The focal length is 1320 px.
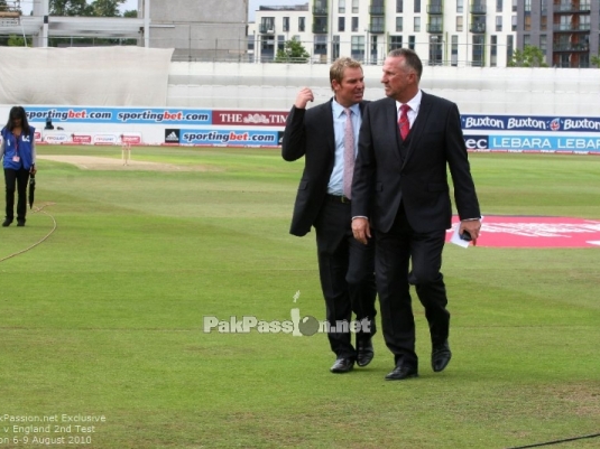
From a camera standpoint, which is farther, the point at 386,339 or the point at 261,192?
the point at 261,192

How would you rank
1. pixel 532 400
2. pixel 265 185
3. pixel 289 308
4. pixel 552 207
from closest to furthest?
pixel 532 400 → pixel 289 308 → pixel 552 207 → pixel 265 185

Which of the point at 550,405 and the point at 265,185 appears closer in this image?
the point at 550,405

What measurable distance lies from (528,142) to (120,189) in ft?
143

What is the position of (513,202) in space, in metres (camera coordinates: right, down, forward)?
(4.61, -0.49, 28.54)

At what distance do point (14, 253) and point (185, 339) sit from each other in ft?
23.1

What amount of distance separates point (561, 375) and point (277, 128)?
6638 cm

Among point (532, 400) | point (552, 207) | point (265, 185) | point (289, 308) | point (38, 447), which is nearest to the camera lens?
point (38, 447)

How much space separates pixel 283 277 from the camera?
13968 mm

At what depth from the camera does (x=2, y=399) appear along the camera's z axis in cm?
720

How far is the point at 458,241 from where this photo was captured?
8.06 m

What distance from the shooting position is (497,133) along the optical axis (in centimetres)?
7231

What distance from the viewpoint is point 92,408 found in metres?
7.02

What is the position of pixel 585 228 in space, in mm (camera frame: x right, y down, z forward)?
(4566, 72, 21081)

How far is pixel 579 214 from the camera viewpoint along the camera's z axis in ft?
81.8

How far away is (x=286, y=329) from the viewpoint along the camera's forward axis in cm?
1017

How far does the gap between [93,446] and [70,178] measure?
29671mm

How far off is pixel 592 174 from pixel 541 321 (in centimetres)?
3295

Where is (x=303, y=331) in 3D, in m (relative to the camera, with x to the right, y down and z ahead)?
(0.03, 0.83, 10.13)

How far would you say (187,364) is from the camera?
8.46 meters

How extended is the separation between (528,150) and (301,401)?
63848 mm

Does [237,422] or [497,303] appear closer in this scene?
[237,422]

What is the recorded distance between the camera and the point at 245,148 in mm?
65475
